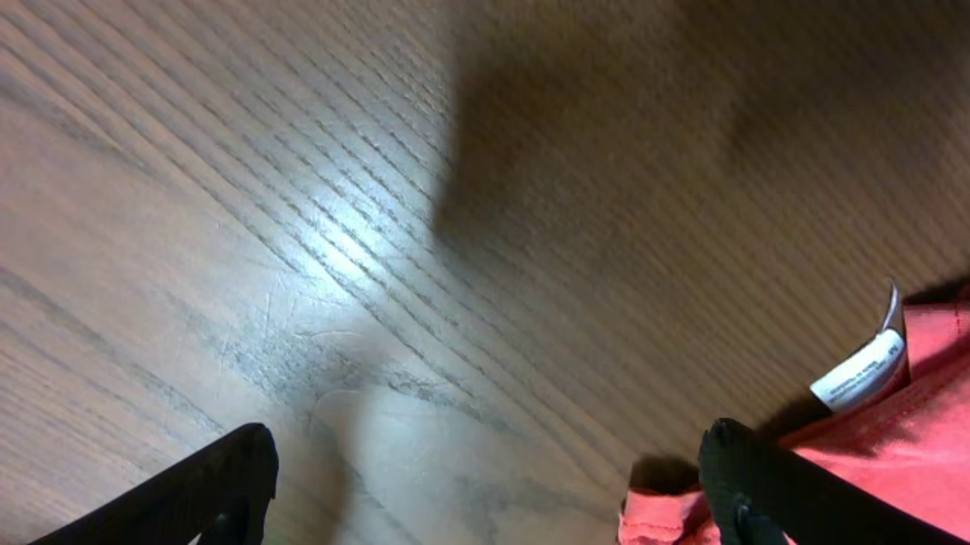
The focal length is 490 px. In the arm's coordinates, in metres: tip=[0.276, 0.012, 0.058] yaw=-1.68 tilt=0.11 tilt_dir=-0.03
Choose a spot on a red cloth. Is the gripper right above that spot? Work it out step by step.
Red cloth: pixel (894, 445)
Spot straight below the gripper: (488, 303)
Gap right in the image ≈ 0.126 m
Gap up in the image ≈ -0.037 m
Image right, in the arm's axes = (cos(yaw), sin(yaw)) = (cos(-1.68), sin(-1.68)) = (-0.109, -0.994)
Image up, in the arm's axes = (-sin(yaw), cos(yaw)) = (0.994, -0.109)
Move = gap right × image right + gap up × image up = 0.126 × (-0.109, -0.994) + (-0.037) × (0.994, -0.109) = (-0.051, -0.121) m
Target = tip + move = (0.276, 0.012) + (-0.051, -0.121) = (0.225, -0.109) m
Length of the move = √((-0.051)² + (-0.121)²) = 0.131 m
Lined up (within 0.02 m)? 0.131 ≥ 0.02, so no
